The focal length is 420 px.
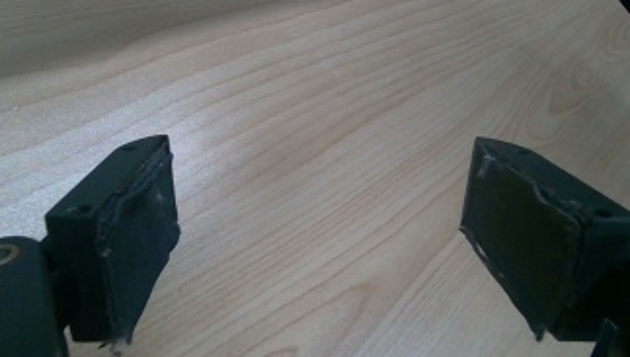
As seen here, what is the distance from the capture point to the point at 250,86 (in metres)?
0.177

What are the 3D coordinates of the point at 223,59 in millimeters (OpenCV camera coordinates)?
(-39, -50, 175)

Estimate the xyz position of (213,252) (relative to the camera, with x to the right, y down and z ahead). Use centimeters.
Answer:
(-3.4, 2.5, 14.1)

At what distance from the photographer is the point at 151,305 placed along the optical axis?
12.5 cm

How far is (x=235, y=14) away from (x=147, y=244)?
0.439ft

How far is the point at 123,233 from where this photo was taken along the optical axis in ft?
0.249

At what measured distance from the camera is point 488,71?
279 mm

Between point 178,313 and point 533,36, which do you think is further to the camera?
point 533,36

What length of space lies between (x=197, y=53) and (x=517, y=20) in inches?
10.71

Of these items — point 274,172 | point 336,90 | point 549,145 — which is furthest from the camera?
point 549,145

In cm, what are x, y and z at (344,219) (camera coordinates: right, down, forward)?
(1.2, 1.7, 17.4)

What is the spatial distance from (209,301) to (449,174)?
13.8cm

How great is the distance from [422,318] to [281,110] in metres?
0.103

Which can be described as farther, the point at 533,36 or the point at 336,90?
the point at 533,36

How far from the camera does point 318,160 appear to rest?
179 millimetres

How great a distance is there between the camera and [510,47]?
1.005 ft

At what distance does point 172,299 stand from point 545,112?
0.895 feet

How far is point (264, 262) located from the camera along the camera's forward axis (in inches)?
5.86

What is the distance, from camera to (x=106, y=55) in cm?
14.9

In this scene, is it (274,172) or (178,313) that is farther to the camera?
(274,172)

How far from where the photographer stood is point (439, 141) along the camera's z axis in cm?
22.4

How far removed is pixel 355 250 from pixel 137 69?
10.9cm

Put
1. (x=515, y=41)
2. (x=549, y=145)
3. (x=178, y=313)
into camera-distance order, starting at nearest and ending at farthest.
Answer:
(x=178, y=313), (x=549, y=145), (x=515, y=41)
